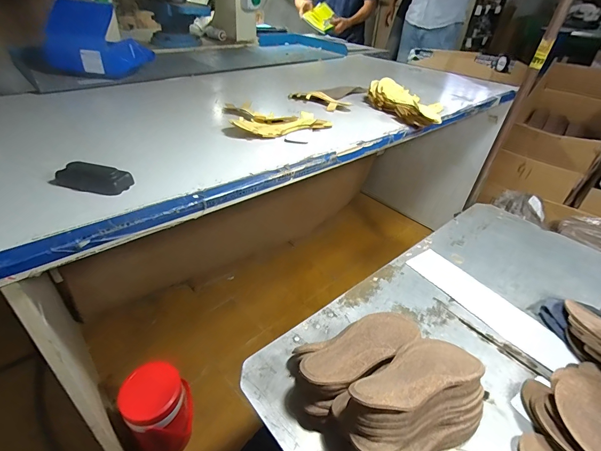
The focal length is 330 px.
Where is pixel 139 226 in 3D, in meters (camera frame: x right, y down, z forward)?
(-0.220, 0.001, 0.436)

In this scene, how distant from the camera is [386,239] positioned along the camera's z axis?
1659 mm

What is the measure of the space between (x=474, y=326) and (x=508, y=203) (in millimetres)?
839

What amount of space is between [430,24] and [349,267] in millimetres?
1629

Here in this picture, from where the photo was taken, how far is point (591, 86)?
1659 mm

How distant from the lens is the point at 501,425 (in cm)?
55.6

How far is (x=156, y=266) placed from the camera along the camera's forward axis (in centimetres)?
114.0

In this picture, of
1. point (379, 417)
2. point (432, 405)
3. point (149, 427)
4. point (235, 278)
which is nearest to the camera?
point (379, 417)

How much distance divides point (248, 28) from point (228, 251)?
3.756 ft

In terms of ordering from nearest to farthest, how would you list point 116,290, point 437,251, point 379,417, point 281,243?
point 379,417 → point 437,251 → point 116,290 → point 281,243

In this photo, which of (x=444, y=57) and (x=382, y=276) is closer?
(x=382, y=276)

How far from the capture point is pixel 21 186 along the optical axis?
49.0 centimetres

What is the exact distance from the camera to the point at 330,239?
1634 millimetres

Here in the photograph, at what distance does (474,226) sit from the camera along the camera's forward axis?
1.027 m

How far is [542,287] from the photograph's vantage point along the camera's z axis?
0.829 metres

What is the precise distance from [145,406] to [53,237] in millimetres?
497

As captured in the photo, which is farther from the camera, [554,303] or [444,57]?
[444,57]

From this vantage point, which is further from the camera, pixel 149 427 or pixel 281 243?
pixel 281 243

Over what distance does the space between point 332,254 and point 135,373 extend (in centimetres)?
99.4

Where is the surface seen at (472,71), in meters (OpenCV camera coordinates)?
(0.764, -0.684, 1.475)

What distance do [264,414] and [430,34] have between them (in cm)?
232.3

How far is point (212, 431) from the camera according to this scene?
914mm

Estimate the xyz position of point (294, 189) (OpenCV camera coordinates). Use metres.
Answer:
(-0.027, -0.161, 1.455)
